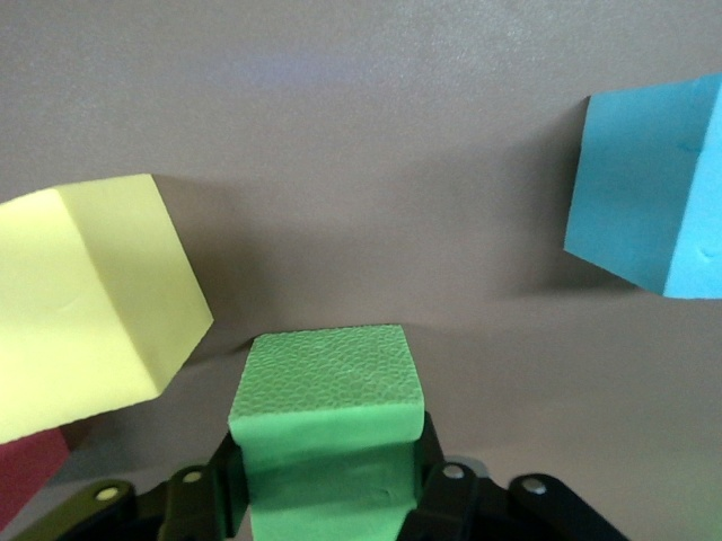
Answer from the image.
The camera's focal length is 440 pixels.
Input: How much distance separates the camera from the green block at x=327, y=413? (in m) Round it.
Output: 0.13 m
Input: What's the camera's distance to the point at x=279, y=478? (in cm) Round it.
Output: 13 cm
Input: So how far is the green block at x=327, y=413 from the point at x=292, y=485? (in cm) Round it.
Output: 3 cm
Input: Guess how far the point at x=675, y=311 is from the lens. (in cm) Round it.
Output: 19 cm
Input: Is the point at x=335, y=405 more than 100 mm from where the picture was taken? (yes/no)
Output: yes
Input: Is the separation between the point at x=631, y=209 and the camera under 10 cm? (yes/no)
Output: no
